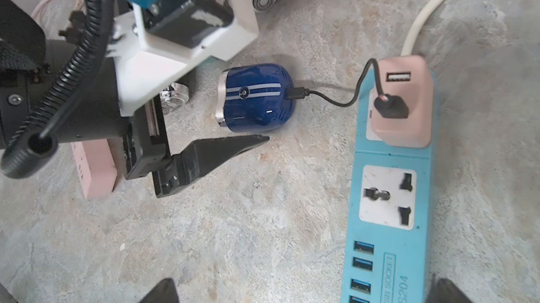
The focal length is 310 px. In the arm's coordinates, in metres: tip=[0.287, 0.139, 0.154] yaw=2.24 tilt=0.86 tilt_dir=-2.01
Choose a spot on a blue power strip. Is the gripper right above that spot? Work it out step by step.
Blue power strip: at (388, 253)
Going straight down, the gripper lands at: (388, 252)
Gap right in the picture ≈ -0.001 m
Gap up in the picture ≈ -0.001 m
Picture right, in the arm's axes = (cos(yaw), sin(yaw)) = (cos(2.24), sin(2.24)) = (-0.620, 0.784)
Picture up, in the arm's axes = (-sin(yaw), cos(yaw)) = (-0.784, -0.620)
Move = gap right * picture right + gap up * picture up = -0.001 * (-0.620, 0.784) + (-0.001) * (-0.784, -0.620) = (0.001, 0.000) m
New position = tip + move = (0.287, 0.139) + (0.001, 0.000) = (0.288, 0.139) m
Distance to move = sqrt(0.001^2 + 0.000^2) = 0.001 m
Lined up (within 0.02 m)? 0.001 < 0.02, so yes
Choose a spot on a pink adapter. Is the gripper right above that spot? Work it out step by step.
Pink adapter: at (418, 125)
Going straight down, the gripper lands at: (388, 252)
Gap right in the picture ≈ 0.028 m
Gap up in the picture ≈ 0.062 m
Picture right, in the arm's axes = (cos(yaw), sin(yaw)) = (cos(2.24), sin(2.24)) = (-0.620, 0.784)
Picture up, in the arm's axes = (-sin(yaw), cos(yaw)) = (-0.784, -0.620)
Move = gap right * picture right + gap up * picture up = 0.028 * (-0.620, 0.784) + 0.062 * (-0.784, -0.620) = (-0.066, -0.016) m
New position = tip + move = (0.287, 0.139) + (-0.066, -0.016) = (0.221, 0.123) m
Distance to move = sqrt((-0.066)^2 + (-0.016)^2) = 0.068 m
Lined up (within 0.02 m)? 0.068 >= 0.02, so no
